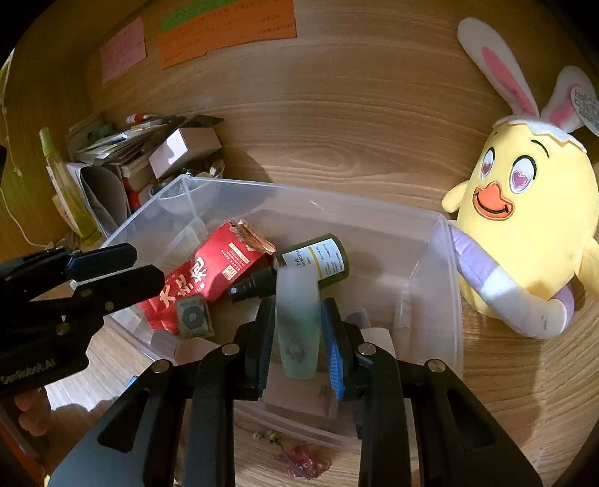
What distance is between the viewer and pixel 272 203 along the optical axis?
0.669 ft

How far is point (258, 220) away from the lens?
22.5cm

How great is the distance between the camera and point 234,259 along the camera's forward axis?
0.20 m

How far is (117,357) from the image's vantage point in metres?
0.15

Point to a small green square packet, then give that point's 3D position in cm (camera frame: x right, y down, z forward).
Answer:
(192, 316), at (-8.2, 5.4, 16.6)

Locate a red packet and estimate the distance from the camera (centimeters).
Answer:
[209, 270], 19.9 centimeters

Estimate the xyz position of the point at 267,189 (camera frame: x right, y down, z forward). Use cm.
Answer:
(-2.4, -5.1, 19.5)

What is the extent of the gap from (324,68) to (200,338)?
0.914 feet

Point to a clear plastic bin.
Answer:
(300,191)

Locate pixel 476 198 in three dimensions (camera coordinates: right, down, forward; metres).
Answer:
(0.147, -0.041, 0.142)

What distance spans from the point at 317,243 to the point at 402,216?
0.07 m

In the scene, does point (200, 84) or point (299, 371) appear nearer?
point (299, 371)

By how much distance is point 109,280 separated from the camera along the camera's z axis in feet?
0.29

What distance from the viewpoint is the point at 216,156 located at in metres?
0.29

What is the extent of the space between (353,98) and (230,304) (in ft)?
0.79

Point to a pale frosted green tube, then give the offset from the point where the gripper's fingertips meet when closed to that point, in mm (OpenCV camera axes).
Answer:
(297, 329), offset (0, 6, -11)

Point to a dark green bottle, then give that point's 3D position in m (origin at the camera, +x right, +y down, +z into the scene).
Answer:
(318, 258), at (0.017, 0.007, 0.173)

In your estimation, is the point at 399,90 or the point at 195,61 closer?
the point at 399,90

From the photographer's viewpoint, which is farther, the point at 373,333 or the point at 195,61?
the point at 195,61

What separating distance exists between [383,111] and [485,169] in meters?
0.12

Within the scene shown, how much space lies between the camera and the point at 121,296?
0.304 feet

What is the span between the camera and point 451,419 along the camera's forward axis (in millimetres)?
41
